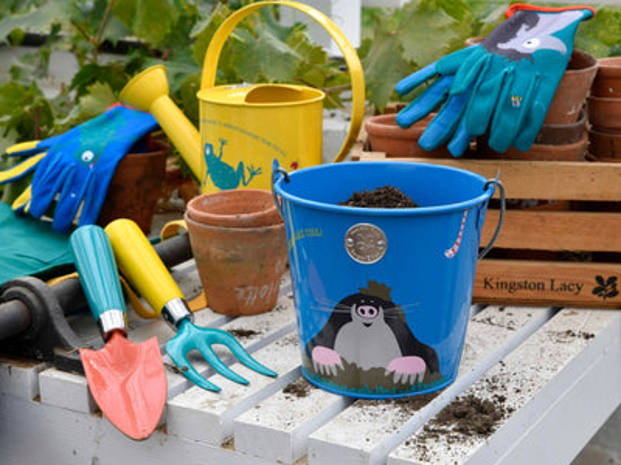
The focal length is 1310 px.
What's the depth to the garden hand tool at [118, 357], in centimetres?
97.5 cm
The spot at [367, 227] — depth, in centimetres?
88.4 cm
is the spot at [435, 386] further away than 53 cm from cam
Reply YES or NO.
YES
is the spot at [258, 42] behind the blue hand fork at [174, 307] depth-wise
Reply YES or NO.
YES
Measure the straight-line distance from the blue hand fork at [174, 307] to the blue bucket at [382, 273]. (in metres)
0.210 m
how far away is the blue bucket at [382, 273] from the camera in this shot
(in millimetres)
894 mm
